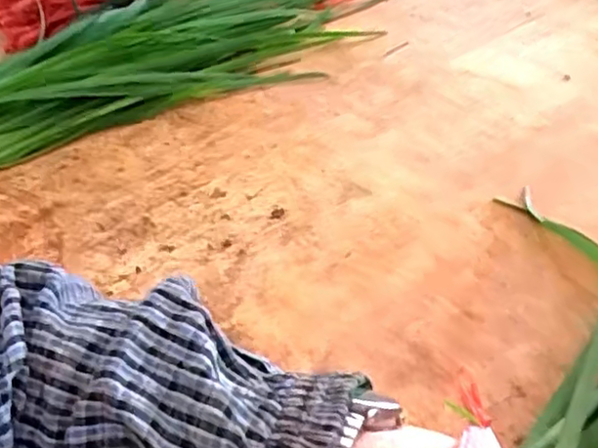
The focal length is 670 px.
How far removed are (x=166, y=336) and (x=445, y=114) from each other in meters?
0.34

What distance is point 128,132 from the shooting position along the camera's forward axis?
518 millimetres

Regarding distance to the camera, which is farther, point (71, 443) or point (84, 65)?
point (84, 65)

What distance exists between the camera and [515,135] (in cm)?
49.1

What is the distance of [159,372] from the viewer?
0.23 meters

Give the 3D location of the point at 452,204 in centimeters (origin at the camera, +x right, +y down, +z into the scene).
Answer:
(9.9, -1.3, 44.1)

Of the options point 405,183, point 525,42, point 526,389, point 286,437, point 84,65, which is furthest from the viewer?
point 525,42

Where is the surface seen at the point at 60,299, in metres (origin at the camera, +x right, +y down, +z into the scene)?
(-0.090, 0.028, 0.246)

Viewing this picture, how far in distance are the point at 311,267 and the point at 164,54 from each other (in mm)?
242

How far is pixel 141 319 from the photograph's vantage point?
0.770ft

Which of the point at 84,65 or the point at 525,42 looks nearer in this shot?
the point at 84,65

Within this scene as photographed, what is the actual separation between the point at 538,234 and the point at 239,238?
7.27 inches

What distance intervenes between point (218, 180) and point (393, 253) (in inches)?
5.42

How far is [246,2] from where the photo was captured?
604mm

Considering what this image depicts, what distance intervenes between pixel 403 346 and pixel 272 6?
36.9cm

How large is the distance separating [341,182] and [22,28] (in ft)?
1.15

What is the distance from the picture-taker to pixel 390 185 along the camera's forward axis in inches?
18.12

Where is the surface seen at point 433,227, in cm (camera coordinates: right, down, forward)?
(8.4, 0.2, 42.9)

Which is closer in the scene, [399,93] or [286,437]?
[286,437]

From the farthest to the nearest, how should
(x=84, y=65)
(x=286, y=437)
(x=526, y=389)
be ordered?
(x=84, y=65) → (x=526, y=389) → (x=286, y=437)

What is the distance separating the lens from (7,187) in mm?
480

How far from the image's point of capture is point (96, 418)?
0.706 feet

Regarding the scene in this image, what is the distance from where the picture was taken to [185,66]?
1.755 feet
